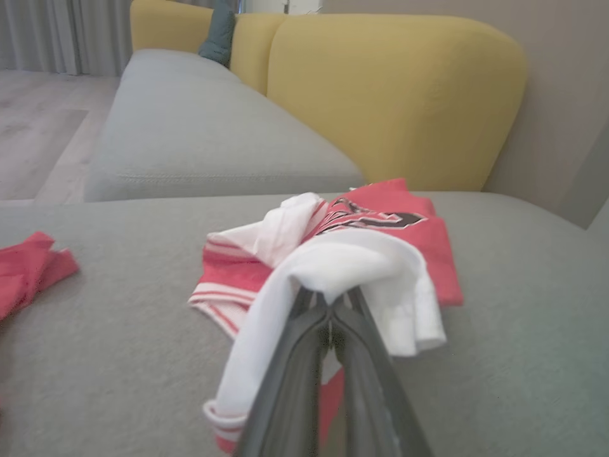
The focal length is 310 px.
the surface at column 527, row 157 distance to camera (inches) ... 28.4
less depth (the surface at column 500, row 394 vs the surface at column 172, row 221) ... surface at column 500, row 394
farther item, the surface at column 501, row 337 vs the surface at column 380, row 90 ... surface at column 380, row 90
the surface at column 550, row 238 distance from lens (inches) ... 17.7
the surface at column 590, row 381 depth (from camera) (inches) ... 9.1
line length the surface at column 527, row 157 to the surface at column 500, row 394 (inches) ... 28.3
